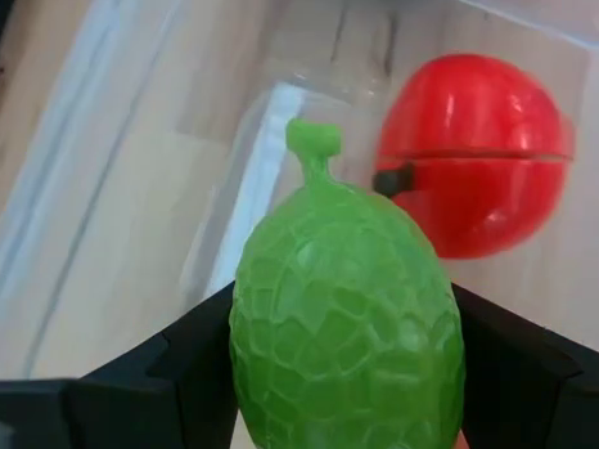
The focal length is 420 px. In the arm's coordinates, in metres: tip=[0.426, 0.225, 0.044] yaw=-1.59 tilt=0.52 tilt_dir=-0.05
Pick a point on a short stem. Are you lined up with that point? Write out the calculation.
Short stem: at (315, 146)
Going straight down, the gripper lands at: (336, 298)
Error right in the picture: about -0.006 m
Error up in the picture: about 0.036 m
Picture right, in the arm's axes = (cos(yaw), sin(yaw)) = (cos(-1.59), sin(-1.59)) = (-0.019, -1.000)
Picture up, in the arm's axes = (-sin(yaw), cos(yaw)) = (1.000, -0.019)
Move = error right * picture right + error up * picture up = -0.006 * (-0.019, -1.000) + 0.036 * (1.000, -0.019) = (0.036, 0.005) m
Goal = tip + move = (0.426, 0.225) + (0.036, 0.005) = (0.462, 0.230) m
Length of the move = sqrt(0.036^2 + 0.005^2) = 0.036 m
Lined up (within 0.02 m)? 0.036 >= 0.02, so no
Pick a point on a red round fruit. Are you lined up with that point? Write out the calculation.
Red round fruit: at (474, 152)
Going straight down, the gripper lands at: (336, 298)
Error right in the picture: about 0.036 m
Error up in the picture: about 0.038 m
Picture right, in the arm's axes = (cos(yaw), sin(yaw)) = (cos(-1.59), sin(-1.59)) = (-0.019, -1.000)
Picture up, in the arm's axes = (-sin(yaw), cos(yaw)) = (1.000, -0.019)
Move = error right * picture right + error up * picture up = 0.036 * (-0.019, -1.000) + 0.038 * (1.000, -0.019) = (0.037, -0.037) m
Goal = tip + move = (0.426, 0.225) + (0.037, -0.037) = (0.463, 0.188) m
Length of the move = sqrt(0.037^2 + (-0.037)^2) = 0.052 m
Lined up (within 0.02 m)? 0.052 >= 0.02, so no
